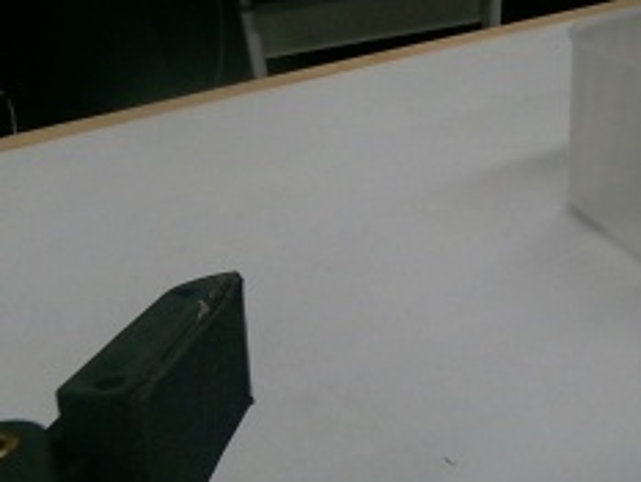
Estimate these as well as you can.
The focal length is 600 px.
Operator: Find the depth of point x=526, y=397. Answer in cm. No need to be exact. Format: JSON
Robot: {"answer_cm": 21}
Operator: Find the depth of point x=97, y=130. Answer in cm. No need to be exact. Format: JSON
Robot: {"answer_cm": 45}
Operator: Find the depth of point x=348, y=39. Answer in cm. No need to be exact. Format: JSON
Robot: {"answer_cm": 179}
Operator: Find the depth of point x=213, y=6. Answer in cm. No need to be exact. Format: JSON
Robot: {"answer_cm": 172}
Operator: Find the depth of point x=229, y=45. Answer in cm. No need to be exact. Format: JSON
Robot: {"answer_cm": 177}
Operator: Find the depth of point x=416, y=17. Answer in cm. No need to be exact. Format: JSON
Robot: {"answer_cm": 182}
